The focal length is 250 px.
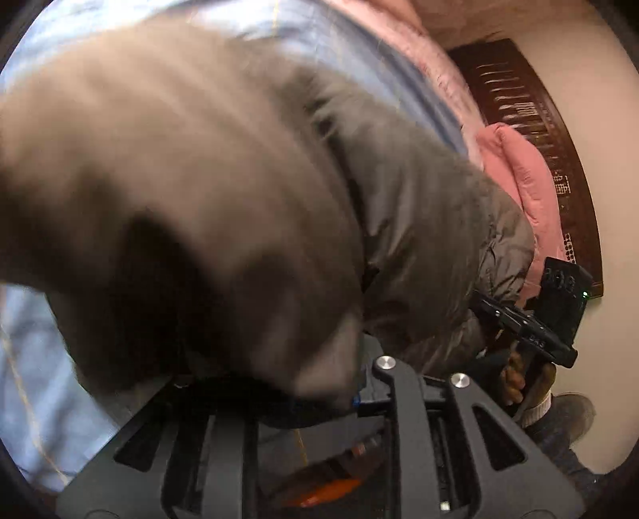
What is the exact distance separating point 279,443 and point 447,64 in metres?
1.667

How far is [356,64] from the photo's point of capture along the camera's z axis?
15.69 inches

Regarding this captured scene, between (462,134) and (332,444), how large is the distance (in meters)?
0.970

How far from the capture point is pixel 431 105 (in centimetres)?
58.2

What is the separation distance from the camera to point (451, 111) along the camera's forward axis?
2.287ft

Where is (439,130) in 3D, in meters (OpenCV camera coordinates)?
(0.331, -0.345, 0.559)

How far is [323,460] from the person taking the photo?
238 mm

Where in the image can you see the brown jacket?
(208, 168)

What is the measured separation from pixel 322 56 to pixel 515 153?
845 millimetres

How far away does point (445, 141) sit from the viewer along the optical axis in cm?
56.7

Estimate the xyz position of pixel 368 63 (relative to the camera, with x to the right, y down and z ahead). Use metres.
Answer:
(0.112, -0.441, 0.430)

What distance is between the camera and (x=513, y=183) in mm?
726

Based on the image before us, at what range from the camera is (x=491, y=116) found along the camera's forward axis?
3.534ft

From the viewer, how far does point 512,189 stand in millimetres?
728
